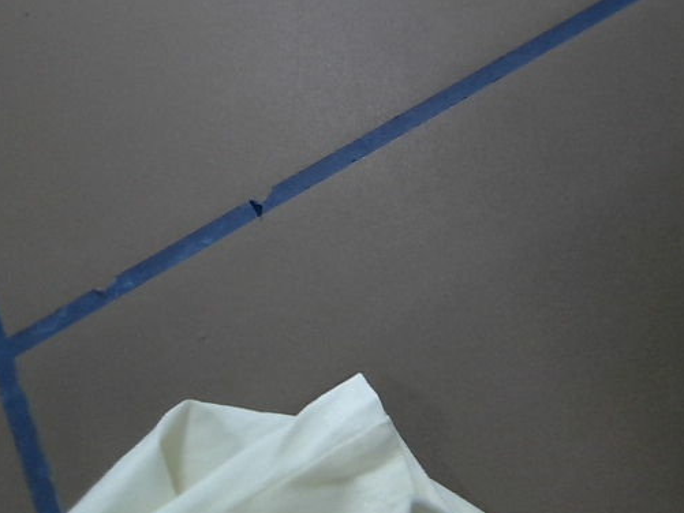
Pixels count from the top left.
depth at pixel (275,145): 12 inches.
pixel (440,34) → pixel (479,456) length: 8 inches.
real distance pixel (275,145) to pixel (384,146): 2 inches.
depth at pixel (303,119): 12 inches.
